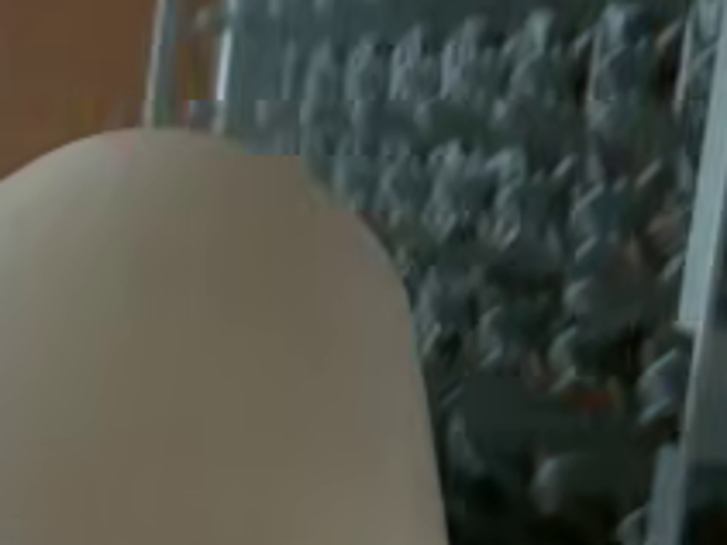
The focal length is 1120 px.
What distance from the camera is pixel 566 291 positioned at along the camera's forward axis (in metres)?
0.446

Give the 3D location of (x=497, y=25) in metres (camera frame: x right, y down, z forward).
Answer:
(0.062, -0.112, 0.508)

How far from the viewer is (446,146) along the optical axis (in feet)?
1.753

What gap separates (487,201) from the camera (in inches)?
19.70

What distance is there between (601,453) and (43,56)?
2.021 ft

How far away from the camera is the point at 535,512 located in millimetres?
426

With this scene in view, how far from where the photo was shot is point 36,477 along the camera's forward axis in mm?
62

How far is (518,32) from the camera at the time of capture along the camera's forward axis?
1.621 feet

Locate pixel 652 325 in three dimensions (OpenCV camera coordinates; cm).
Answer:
(10.7, 2.0, 40.3)

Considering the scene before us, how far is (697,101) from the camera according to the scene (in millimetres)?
392

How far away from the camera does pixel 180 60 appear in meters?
0.687

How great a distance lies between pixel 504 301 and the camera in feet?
1.557

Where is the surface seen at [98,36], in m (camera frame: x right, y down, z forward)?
(-0.204, -0.183, 0.887)
